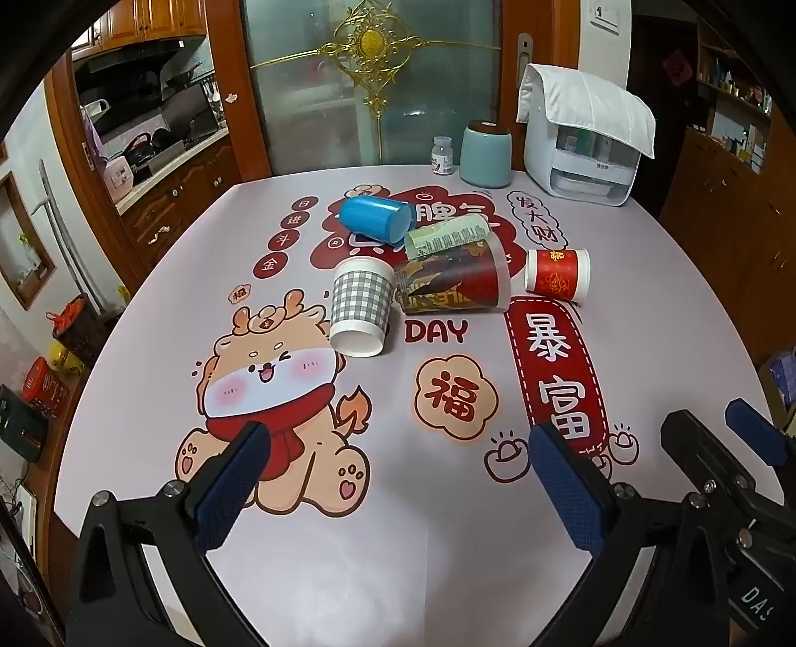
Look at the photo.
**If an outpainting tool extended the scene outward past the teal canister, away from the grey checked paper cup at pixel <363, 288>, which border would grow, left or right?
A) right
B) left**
A

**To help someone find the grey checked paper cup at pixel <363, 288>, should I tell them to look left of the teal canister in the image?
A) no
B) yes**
B

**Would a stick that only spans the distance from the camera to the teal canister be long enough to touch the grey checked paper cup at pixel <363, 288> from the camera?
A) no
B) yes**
B

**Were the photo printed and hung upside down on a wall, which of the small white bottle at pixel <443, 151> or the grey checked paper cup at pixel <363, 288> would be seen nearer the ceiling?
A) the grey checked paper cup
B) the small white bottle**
A

